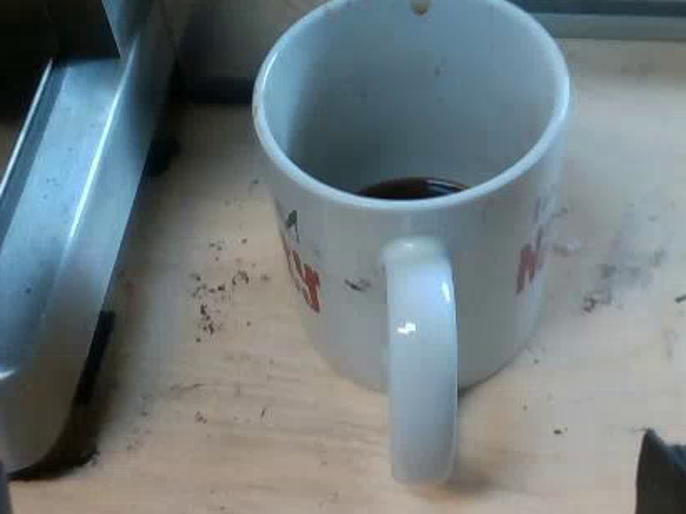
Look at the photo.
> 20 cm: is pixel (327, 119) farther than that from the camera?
yes
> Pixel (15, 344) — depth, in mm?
283 mm
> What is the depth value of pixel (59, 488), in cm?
31.2 cm
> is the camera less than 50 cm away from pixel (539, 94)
yes
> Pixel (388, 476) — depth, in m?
0.306 m
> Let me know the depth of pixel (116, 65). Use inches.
13.6 in
